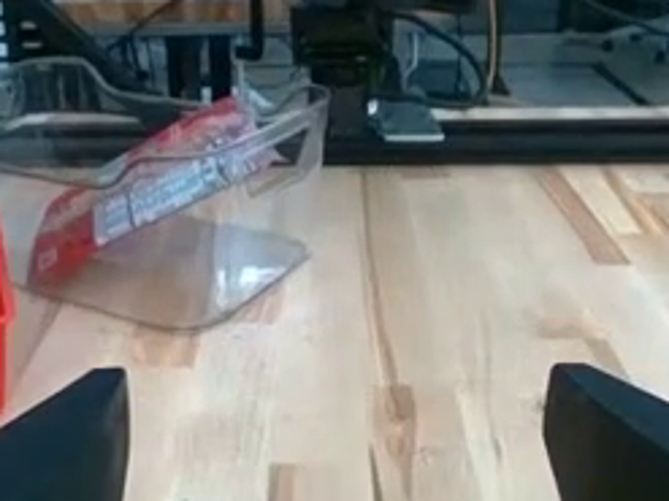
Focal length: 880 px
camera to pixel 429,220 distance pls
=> 0.637m from the camera.
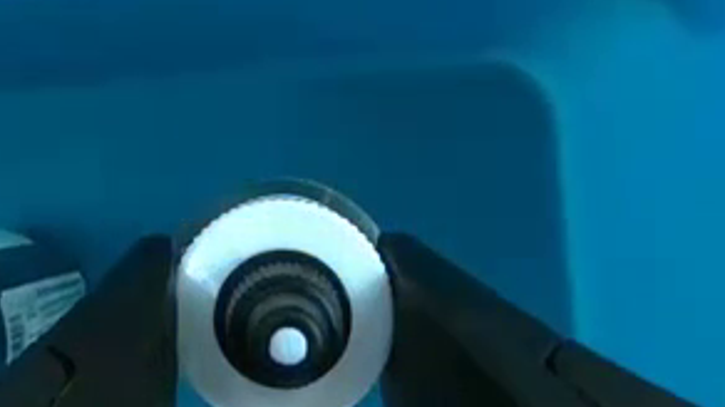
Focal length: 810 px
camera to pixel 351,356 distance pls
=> 0.094m from the camera.
